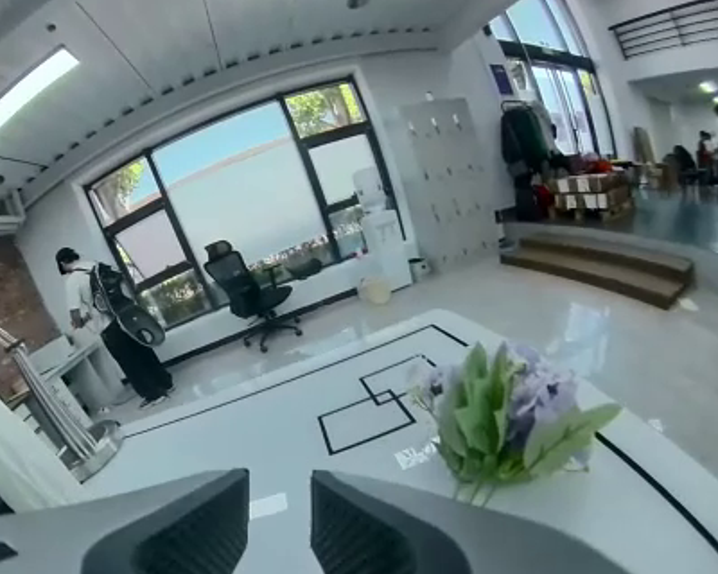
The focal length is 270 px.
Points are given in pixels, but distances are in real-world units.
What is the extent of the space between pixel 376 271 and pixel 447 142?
1.588m

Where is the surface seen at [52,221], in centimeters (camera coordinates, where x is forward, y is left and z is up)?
(192.0, 343.1, 102.2)

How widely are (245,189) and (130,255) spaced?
5.389 ft

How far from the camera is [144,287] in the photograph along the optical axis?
2.672m

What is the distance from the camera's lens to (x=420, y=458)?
0.751 ft

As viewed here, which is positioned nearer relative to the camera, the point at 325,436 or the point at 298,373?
the point at 325,436

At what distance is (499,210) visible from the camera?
12.018 feet

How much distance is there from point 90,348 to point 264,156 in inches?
117.67

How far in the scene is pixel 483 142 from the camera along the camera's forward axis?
135.26 inches

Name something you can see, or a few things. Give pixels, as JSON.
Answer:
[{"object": "flowers", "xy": [512, 411]}]

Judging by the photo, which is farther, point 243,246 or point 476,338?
point 243,246

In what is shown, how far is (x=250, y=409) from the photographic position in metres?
0.342

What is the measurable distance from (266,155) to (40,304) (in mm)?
3393

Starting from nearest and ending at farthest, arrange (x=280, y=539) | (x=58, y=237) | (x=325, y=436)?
(x=280, y=539), (x=325, y=436), (x=58, y=237)

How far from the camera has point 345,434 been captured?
0.271 meters

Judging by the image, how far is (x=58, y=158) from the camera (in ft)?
5.822

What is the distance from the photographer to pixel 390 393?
12.60 inches

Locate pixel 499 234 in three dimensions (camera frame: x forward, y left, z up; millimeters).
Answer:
(3532, -1807, 703)
